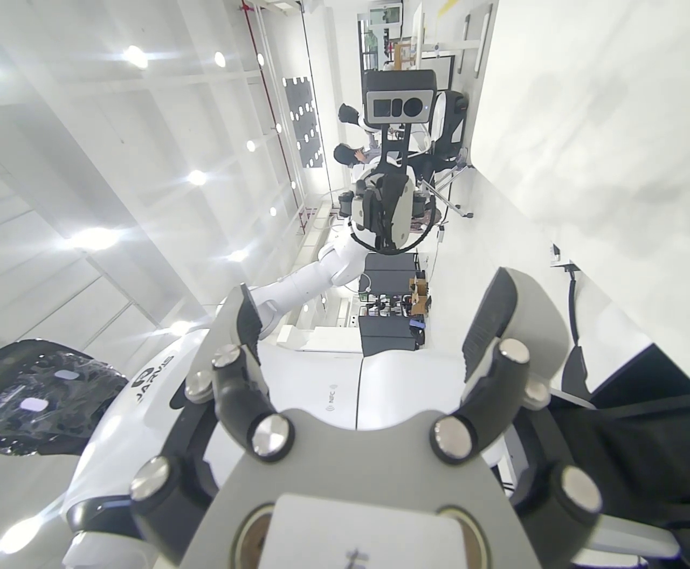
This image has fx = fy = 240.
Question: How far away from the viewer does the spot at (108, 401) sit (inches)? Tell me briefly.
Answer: Relative to the camera, the spot at (108, 401) sits at a depth of 18.0in.

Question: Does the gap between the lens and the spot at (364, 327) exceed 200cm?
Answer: Yes.

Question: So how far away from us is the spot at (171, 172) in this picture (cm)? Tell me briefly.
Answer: The spot at (171, 172) appears at a camera distance of 437.9cm.

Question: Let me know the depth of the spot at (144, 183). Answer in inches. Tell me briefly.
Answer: The camera sees the spot at (144, 183) at a depth of 159.1in.

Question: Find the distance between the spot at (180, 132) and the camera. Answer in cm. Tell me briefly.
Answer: The camera is separated from the spot at (180, 132) by 447.5cm.

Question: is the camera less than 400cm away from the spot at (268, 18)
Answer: No.

